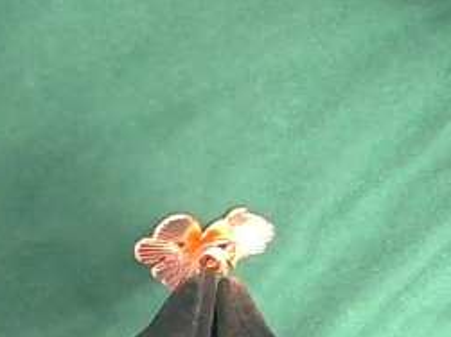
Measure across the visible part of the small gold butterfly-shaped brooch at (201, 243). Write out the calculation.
Real size: about 3.1 cm
Endpoints: (140, 262), (270, 223)
Size in pixels = sqrt((270 - 140)^2 + (262 - 223)^2) = 136 px
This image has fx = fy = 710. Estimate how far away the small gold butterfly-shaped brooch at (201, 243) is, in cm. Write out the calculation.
Distance = focal length * real size / size in pixels = 710 * 3.1 / 136 = 16.2 cm
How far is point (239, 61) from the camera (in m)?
0.139
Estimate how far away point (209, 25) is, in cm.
13.2
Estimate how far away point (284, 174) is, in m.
0.160
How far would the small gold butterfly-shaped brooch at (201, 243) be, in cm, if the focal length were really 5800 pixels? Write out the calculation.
Distance = focal length * real size / size in pixels = 5800 * 3.1 / 136 = 132.2 cm
